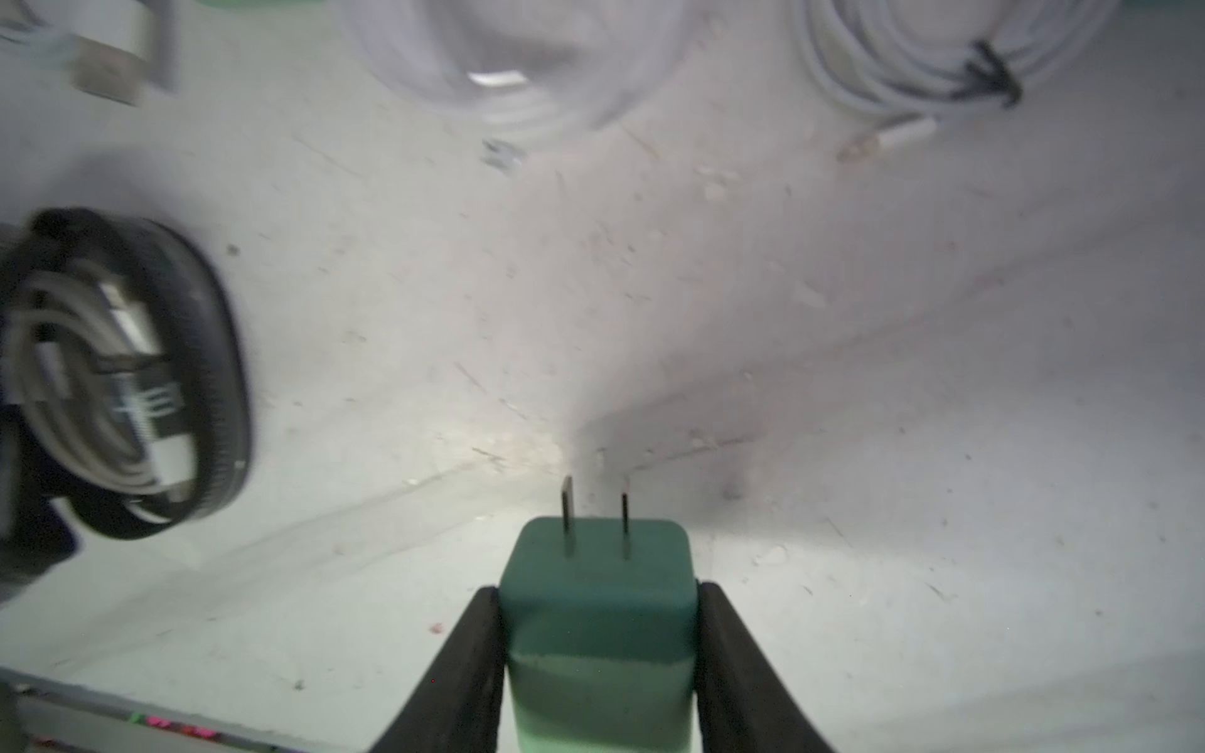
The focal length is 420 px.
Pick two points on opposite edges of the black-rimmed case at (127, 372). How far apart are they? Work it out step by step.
Actual span ≈ 10.6 cm
Endpoints: (127, 217), (127, 540)
Span in the image = 540 − 217 = 323 px
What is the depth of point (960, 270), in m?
0.11
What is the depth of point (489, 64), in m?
0.11
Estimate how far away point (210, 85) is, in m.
0.13
